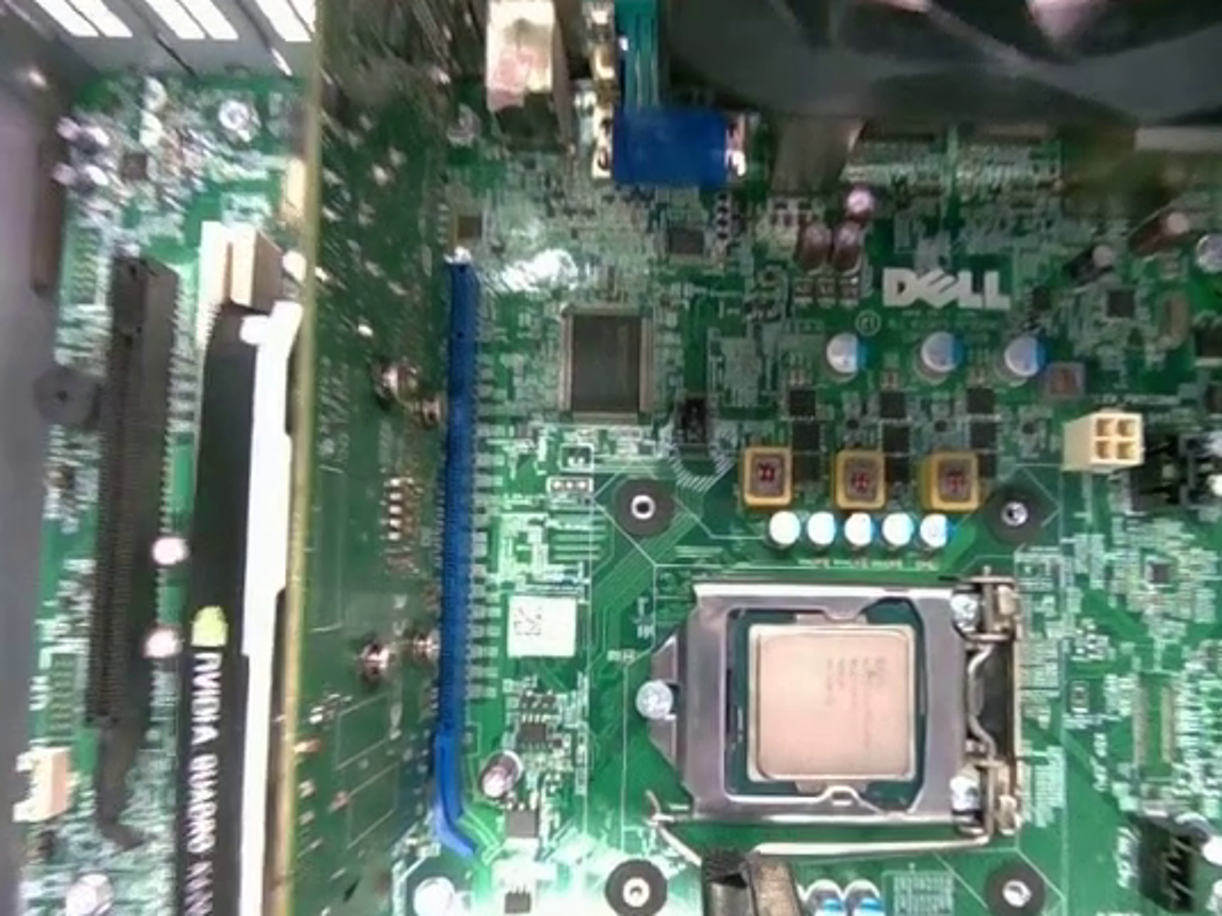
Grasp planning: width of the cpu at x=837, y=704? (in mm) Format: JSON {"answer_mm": 32}
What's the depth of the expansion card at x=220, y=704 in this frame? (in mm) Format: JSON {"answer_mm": 107}
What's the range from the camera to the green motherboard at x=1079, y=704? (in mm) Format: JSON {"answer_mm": 181}
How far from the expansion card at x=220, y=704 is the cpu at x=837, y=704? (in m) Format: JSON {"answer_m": 0.110}
